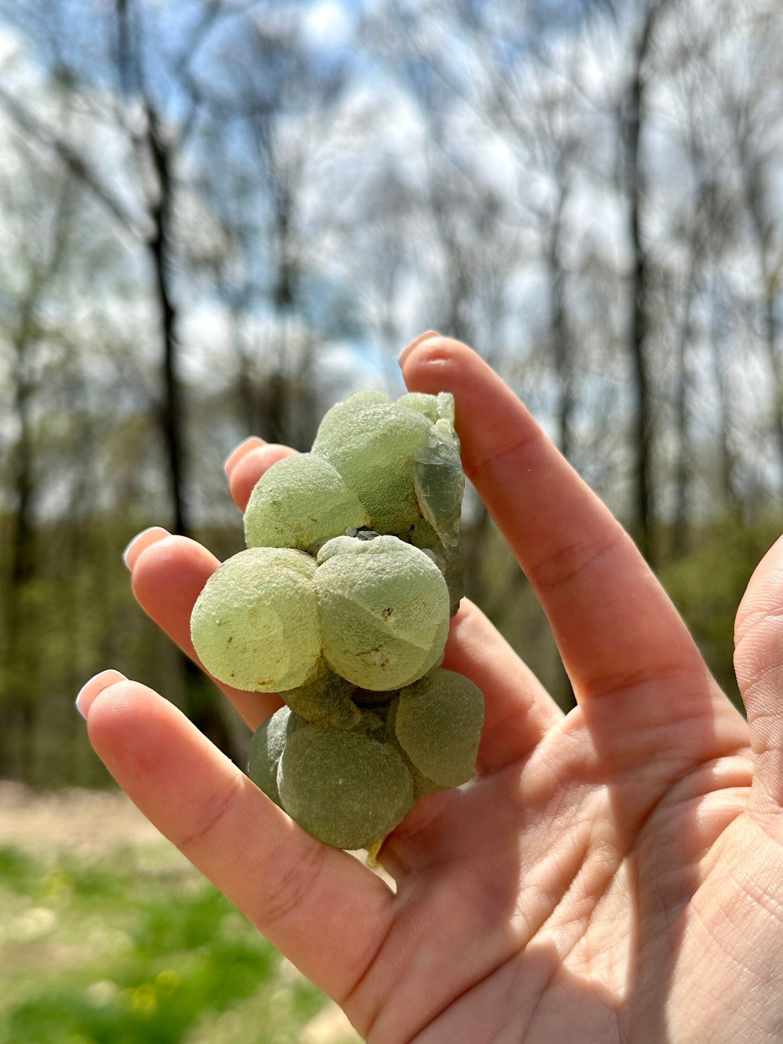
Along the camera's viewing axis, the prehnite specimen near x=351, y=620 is 0.160 m out.
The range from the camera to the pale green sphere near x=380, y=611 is 0.158 m.
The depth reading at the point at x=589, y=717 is 0.206 m.
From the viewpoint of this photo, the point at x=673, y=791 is 0.185 m away.
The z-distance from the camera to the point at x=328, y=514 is 0.173 m.
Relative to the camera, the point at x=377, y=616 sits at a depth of 0.159 m.
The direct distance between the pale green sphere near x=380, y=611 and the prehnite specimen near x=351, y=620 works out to 0.005 m.
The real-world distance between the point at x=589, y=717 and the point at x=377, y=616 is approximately 0.069 m.
